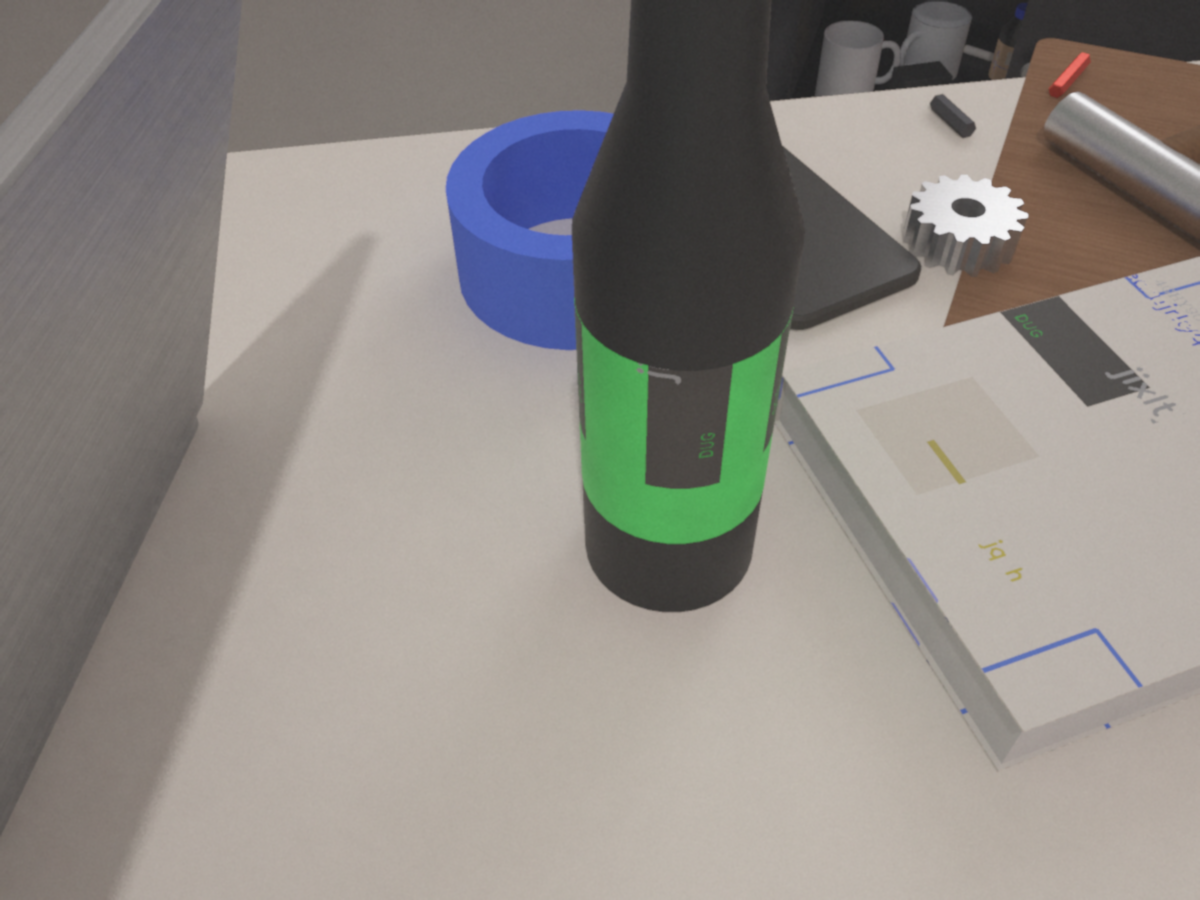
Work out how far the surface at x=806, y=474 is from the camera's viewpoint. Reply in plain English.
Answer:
About 39.2 centimetres.
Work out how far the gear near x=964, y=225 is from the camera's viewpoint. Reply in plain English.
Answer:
About 45.9 centimetres.
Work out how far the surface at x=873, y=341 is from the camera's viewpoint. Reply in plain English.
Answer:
About 43.9 centimetres.
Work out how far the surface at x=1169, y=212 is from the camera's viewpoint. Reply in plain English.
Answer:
About 47.6 centimetres.
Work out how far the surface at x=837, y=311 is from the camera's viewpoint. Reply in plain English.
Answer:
About 44.4 centimetres.
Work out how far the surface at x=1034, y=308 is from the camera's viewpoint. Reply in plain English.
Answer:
About 41.0 centimetres.
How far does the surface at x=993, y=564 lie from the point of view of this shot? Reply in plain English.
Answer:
Roughly 33.1 centimetres from the viewpoint.
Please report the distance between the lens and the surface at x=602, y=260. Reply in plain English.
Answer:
Maybe 25.4 centimetres.
